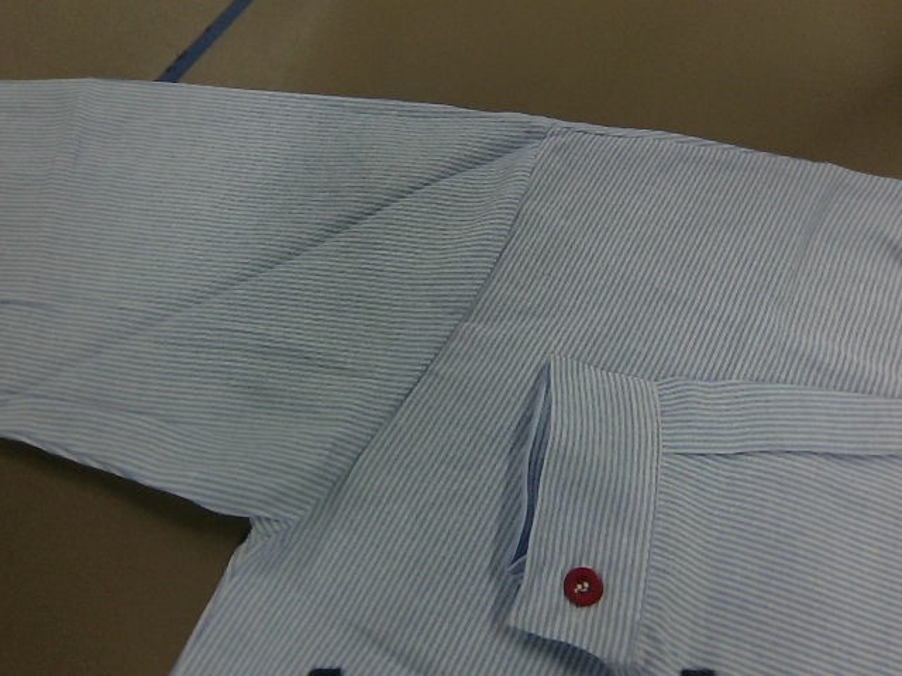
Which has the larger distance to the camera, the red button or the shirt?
the shirt

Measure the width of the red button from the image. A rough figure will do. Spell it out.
thirteen millimetres

